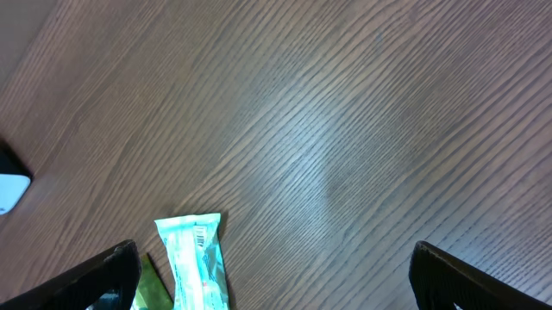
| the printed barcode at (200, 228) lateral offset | Left by 8.8 centimetres. |
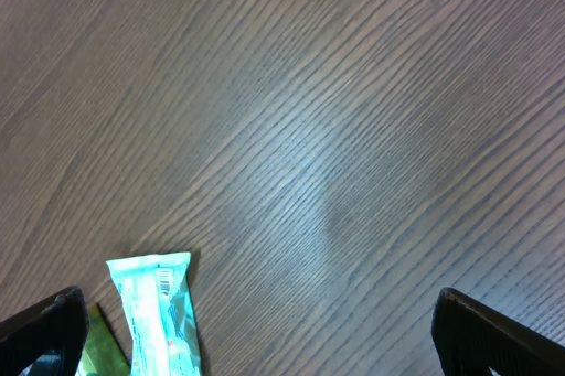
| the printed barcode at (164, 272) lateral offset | Left by 8.7 centimetres. |
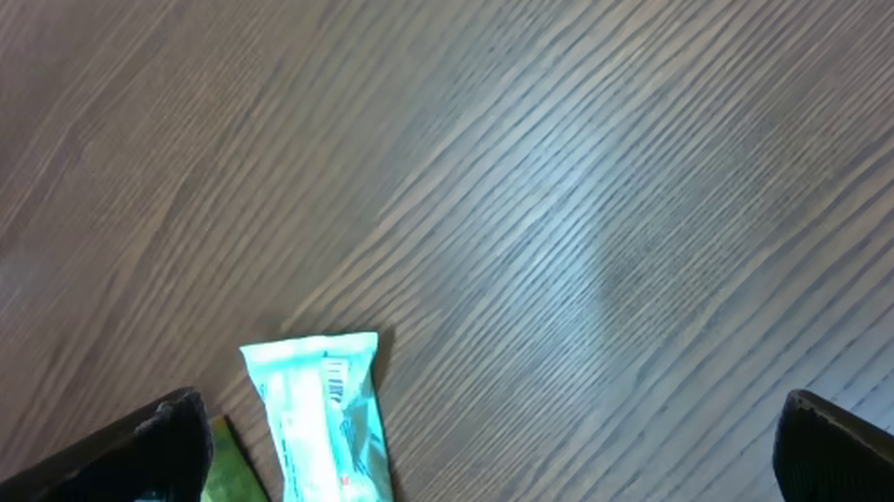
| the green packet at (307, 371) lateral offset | Left by 10.5 centimetres. |
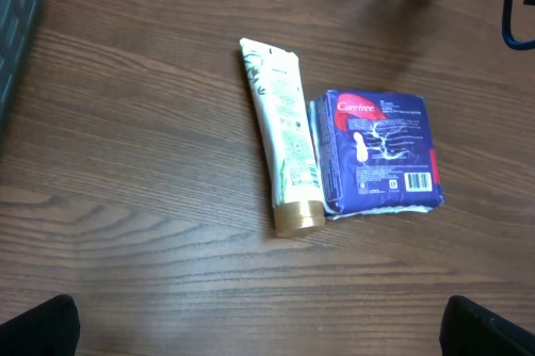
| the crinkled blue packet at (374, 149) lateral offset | Right by 11.9 centimetres. |
